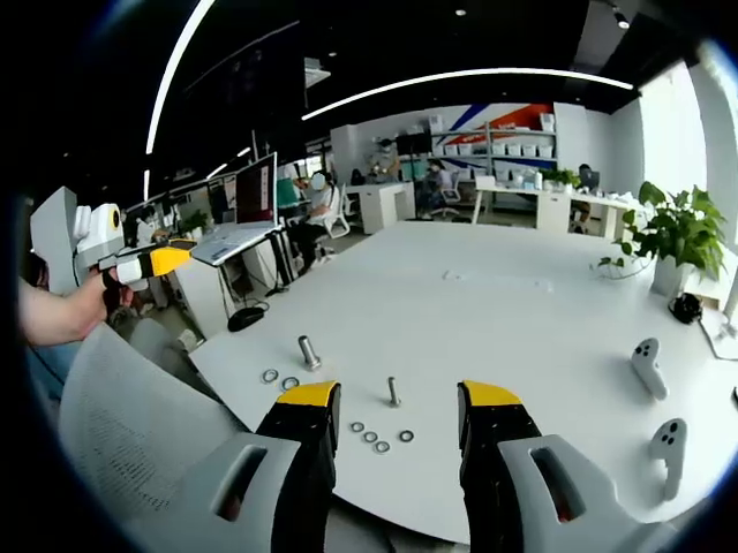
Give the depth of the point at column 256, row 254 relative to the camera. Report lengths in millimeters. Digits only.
2243
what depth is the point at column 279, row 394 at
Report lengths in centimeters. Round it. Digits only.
34
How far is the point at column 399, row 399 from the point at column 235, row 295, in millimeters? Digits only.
2648
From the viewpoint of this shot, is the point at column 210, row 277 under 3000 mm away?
Yes.
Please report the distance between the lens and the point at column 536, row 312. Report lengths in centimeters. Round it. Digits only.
45
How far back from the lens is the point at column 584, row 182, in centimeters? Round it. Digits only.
260
